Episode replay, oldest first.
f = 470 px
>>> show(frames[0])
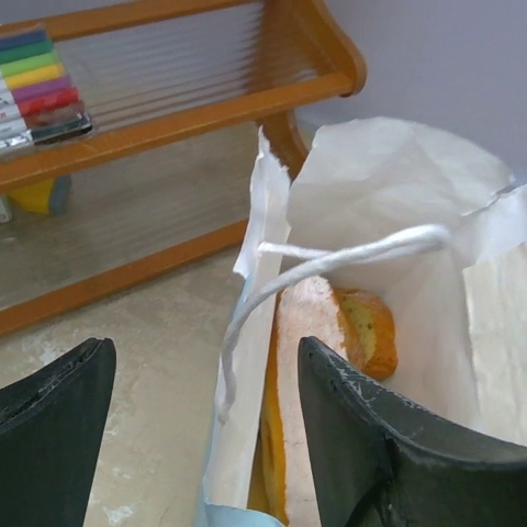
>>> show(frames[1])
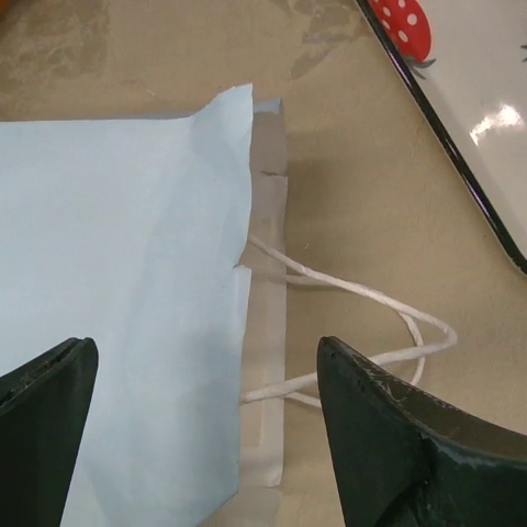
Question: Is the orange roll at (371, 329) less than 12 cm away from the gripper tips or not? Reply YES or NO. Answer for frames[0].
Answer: NO.

